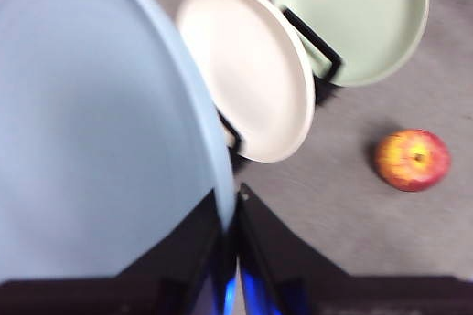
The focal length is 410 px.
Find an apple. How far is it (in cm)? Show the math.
Pixel: (411, 159)
Edge pixels: (412, 129), (412, 191)
Size in pixels = 191 - 129 = 62 px
Real size ~ 7.1 cm
Distance = focal length * real size / size in pixels = 410 * 7.1 / 62 = 47.0 cm
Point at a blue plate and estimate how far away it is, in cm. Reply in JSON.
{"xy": [69, 122], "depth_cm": 17.7}
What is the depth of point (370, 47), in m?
0.507
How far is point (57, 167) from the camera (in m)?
0.186
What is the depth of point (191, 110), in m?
0.110
